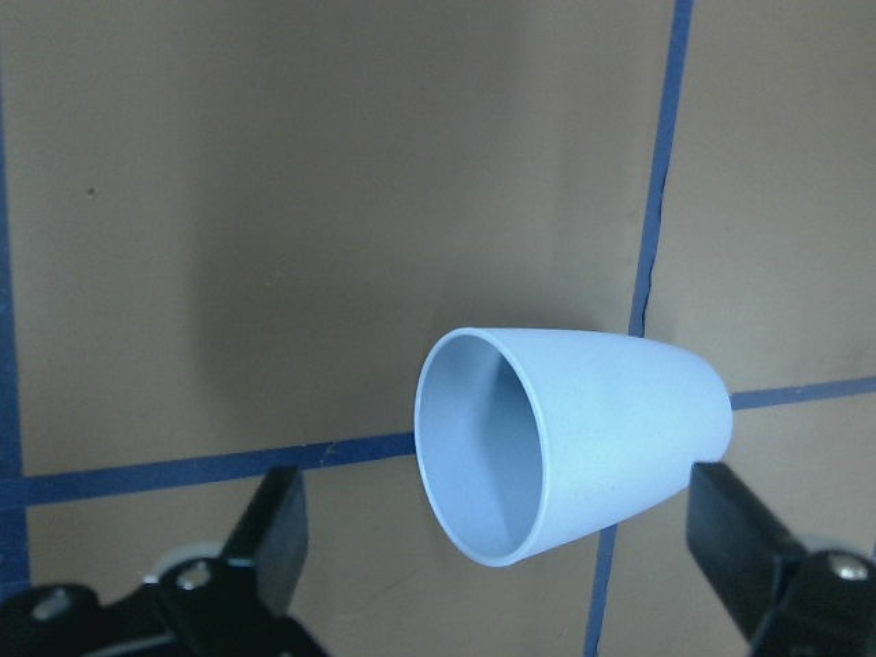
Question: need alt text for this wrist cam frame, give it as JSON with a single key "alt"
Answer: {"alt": "A pale cup lying on its side on a surface marked with blue lines, with dark gripper fingers at the bottom corners."}

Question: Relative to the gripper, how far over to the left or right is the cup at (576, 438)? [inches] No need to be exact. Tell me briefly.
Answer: 1 in to the right or so.

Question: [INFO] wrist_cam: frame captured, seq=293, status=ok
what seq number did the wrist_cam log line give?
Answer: The log line gives seq 293.

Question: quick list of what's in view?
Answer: A pale cup, a brownish-grey surface with blue lines, and two dark gripper fingers.

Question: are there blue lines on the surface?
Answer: Yes, blue lines run across the surface.

